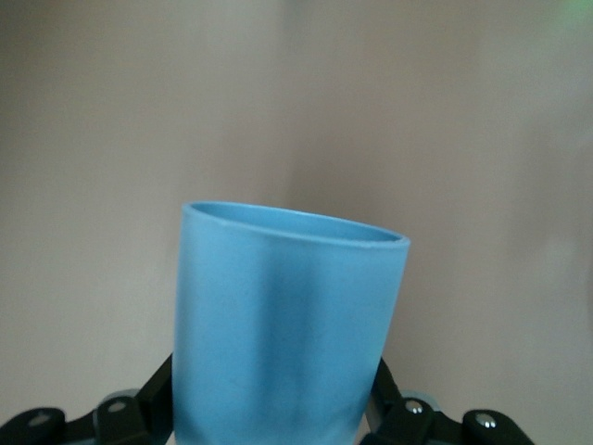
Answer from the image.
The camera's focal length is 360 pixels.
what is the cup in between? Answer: it's between the two black gripper fingers.
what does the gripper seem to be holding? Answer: it seems to be holding a blue cup.
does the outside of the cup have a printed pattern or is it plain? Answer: it's plain, with no printed pattern to see.
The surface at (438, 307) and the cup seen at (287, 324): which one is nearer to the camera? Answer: The cup seen at (287, 324).
